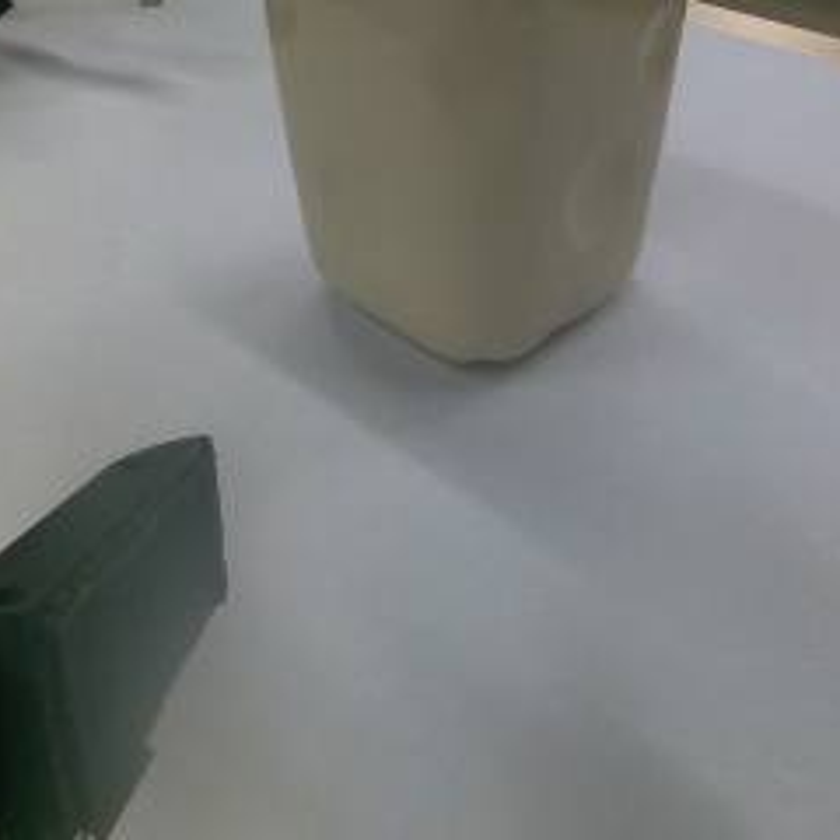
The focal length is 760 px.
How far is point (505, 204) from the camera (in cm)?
16.8
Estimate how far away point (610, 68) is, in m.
0.165
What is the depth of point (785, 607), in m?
0.159
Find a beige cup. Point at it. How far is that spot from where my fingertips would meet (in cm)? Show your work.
Where the fingertips would meet: at (538, 463), depth ~ 11.2 cm
Beige cup: at (477, 110), depth ~ 15.2 cm
Ahead = object depth - fingertip depth = 15.2 - 11.2 = 4.0 cm
Right of the fingertips ~ -0.9 cm
Down from the fingertips ~ -6.8 cm
Total distance = sqrt(ahead**2 + right**2 + down**2) = sqrt(4.0**2 + (-0.9)**2 + (-6.8)**2) = 7.9 cm
